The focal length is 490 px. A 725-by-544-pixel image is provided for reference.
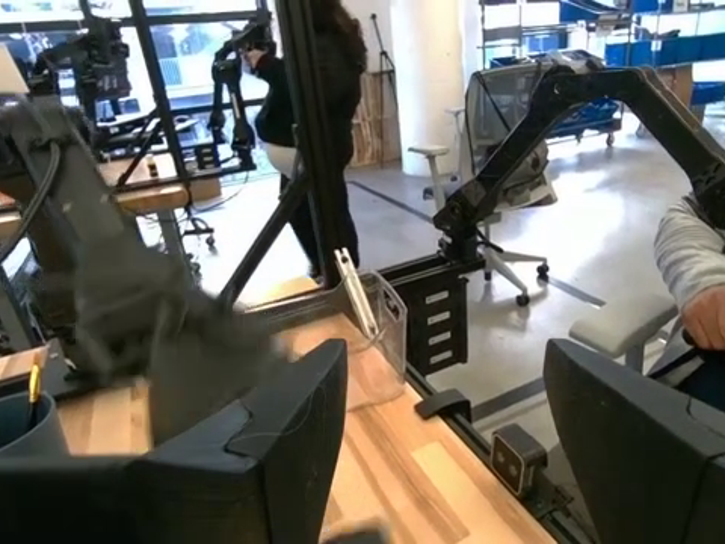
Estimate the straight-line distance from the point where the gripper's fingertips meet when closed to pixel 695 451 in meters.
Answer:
0.06

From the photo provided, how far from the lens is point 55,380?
0.69m

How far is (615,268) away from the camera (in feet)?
8.46

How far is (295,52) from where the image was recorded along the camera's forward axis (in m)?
0.65

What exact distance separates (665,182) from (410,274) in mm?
3942

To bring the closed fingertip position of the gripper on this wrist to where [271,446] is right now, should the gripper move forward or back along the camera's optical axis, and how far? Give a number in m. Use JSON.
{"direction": "back", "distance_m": 0.045}

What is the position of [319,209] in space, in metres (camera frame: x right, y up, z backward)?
(-0.061, 0.092, -0.731)

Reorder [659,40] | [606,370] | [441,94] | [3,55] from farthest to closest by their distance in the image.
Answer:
[659,40]
[441,94]
[3,55]
[606,370]

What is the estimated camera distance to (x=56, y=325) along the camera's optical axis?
62.3cm

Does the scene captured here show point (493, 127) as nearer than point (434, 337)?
No

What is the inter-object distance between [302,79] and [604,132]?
16.895 ft

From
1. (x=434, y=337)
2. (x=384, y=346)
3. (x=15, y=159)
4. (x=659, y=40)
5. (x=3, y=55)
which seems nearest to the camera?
(x=15, y=159)

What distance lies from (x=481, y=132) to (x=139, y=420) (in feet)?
5.83

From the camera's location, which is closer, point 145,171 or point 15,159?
point 15,159

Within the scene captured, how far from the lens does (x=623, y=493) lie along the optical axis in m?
0.07

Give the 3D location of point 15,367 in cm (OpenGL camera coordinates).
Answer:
(-51.4, -14.3, -76.9)

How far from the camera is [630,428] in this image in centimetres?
7.0

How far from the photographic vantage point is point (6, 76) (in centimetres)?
236.7

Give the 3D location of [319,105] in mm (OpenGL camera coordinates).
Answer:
(-57, 229, -682)

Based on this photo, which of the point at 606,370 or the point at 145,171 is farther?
the point at 145,171

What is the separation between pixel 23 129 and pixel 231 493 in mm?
423

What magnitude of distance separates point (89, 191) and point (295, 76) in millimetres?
376

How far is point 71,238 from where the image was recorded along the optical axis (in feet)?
1.12

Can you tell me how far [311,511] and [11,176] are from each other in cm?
44.0

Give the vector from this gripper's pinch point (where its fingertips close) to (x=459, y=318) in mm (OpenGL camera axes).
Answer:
(160, -64, -777)

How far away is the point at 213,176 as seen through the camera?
2040 millimetres

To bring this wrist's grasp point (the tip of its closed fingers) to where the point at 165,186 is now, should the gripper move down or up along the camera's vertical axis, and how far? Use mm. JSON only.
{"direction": "up", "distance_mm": 341}
